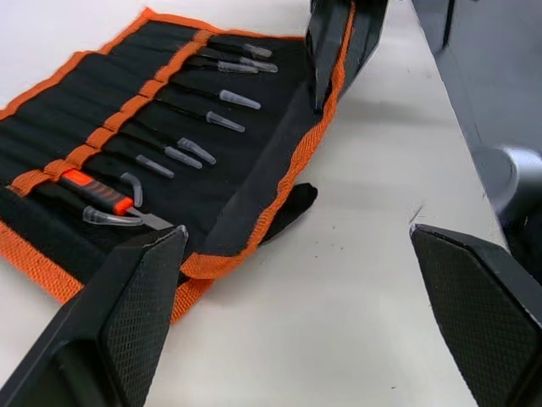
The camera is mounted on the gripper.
Say the depth of the tweezers at x=225, y=122. Measure in inches. Return JSON.
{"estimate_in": 8.1}

How far off is pixel x=188, y=143 from whoever took this picture (inches)? Return JSON.
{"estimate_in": 7.7}

Along the viewing direction, how far away is pixel x=173, y=281 (inches)? Return JSON.
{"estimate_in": 3.6}

Which sits closer to the camera, pixel x=188, y=28 or pixel x=259, y=394, in this frame? Return JSON.
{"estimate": "pixel x=259, y=394"}

Identify the one closer to the camera: pixel x=417, y=72 or pixel x=141, y=168. Return JSON.
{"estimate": "pixel x=141, y=168"}

